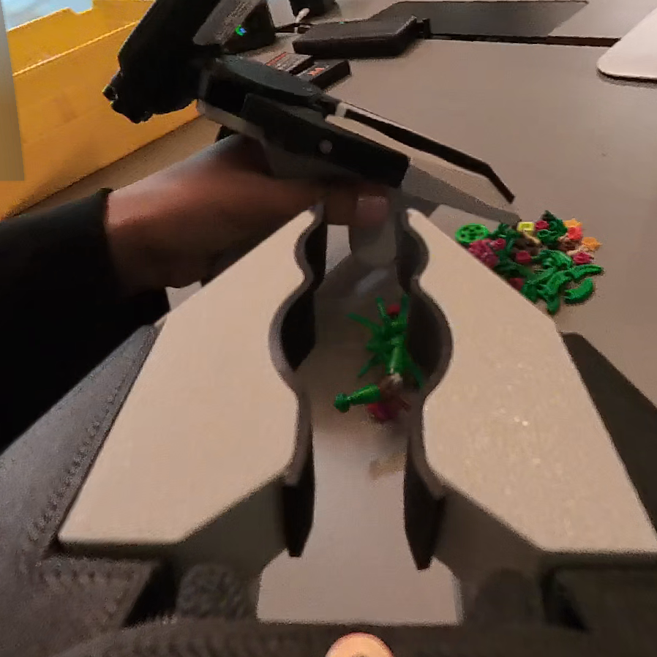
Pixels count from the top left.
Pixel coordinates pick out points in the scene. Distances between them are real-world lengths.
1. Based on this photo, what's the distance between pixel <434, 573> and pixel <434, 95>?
about 39.5 cm
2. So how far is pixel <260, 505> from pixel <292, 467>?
about 0.6 cm
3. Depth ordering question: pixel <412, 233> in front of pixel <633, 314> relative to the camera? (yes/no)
yes
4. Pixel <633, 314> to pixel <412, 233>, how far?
about 18.4 cm
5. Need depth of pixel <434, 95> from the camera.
about 47.7 cm
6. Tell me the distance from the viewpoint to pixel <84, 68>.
about 47.9 cm
